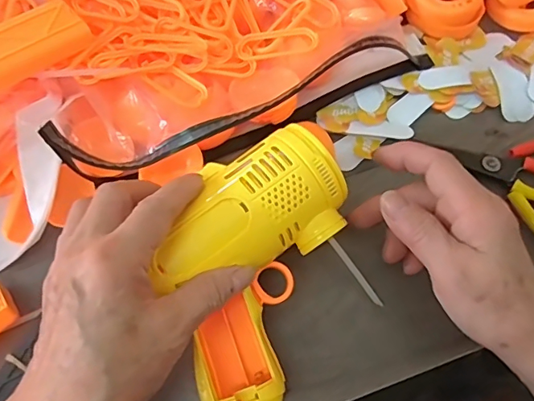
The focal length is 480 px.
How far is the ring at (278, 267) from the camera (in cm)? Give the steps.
Edge pixels: (273, 261), (273, 305)
True size ≈ 2.6 cm
Size in pixels = 305 − 261 = 44 px
Distance from the camera = focal length × true size ÷ size in pixels = 480 × 2.6 ÷ 44 = 28.4 cm
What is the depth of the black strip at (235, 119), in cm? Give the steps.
Edge pixels: (59, 157), (431, 60)
True size ≈ 24.7 cm
Size in pixels = √((431 − 59)² + (157 − 60)²) = 384 px
Distance from the camera = focal length × true size ÷ size in pixels = 480 × 24.7 ÷ 384 = 30.9 cm
